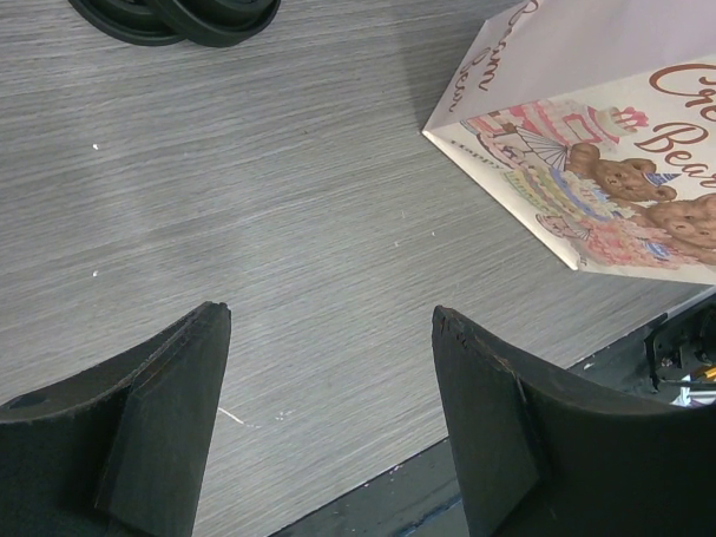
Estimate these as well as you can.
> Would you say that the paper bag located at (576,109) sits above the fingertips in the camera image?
Yes.
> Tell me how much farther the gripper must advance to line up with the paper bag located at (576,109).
The approach-axis offset between the TCP and the paper bag is 5.2 in.
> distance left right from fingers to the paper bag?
The arm's lateral step to align the jaws with the paper bag is 5.1 in to the right.
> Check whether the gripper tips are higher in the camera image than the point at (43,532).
Yes.
